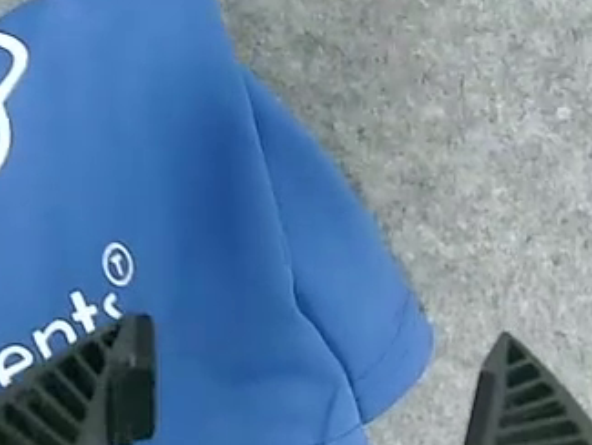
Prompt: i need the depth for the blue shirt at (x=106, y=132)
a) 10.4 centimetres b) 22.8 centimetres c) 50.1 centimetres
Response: b

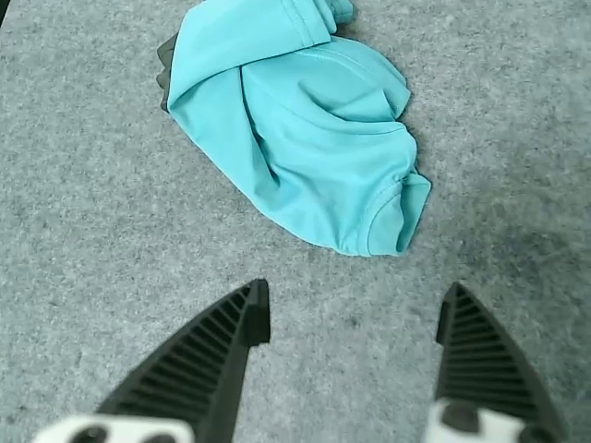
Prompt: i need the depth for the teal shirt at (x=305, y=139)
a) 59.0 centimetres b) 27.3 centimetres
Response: b

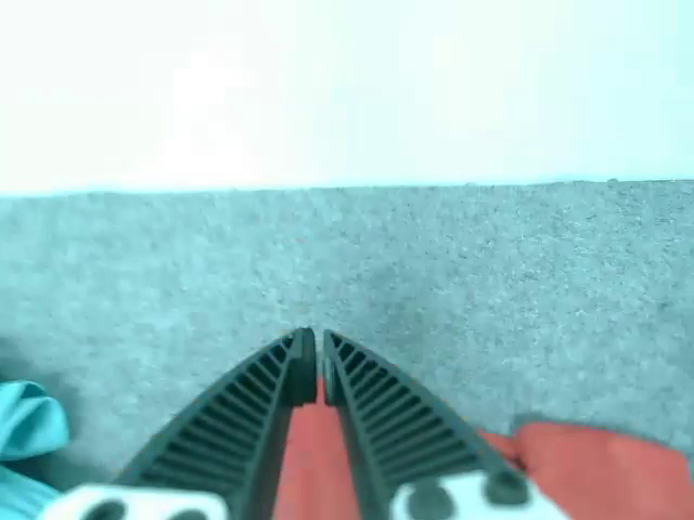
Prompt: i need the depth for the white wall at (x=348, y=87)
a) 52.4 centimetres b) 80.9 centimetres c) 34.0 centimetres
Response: c

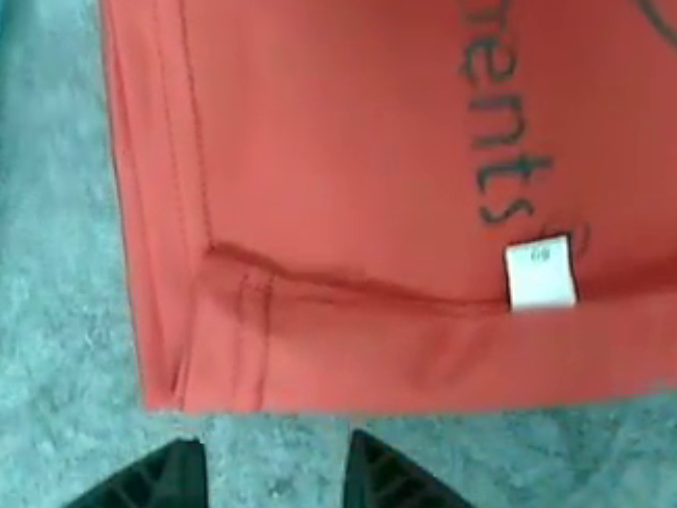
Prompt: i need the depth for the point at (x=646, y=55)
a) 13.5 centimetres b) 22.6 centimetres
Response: b

